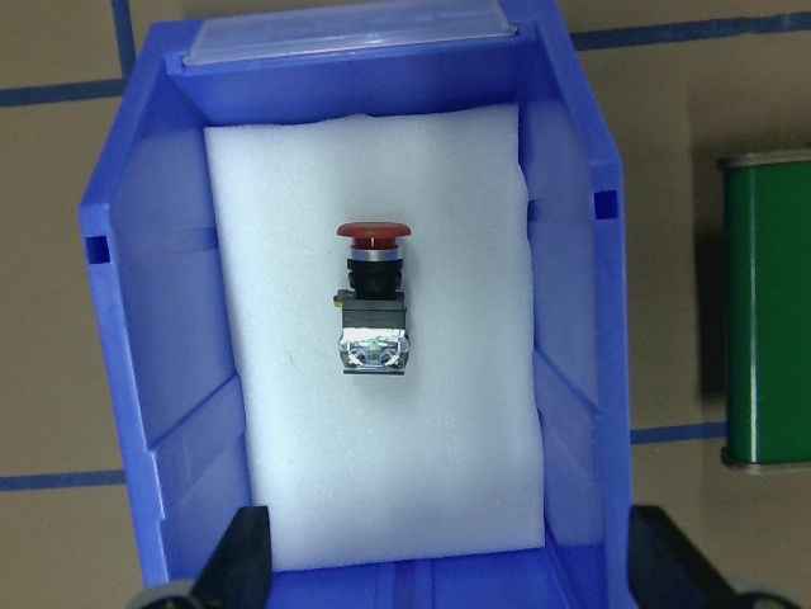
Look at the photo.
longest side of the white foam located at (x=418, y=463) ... 25 centimeters.
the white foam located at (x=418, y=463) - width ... 17 centimeters.
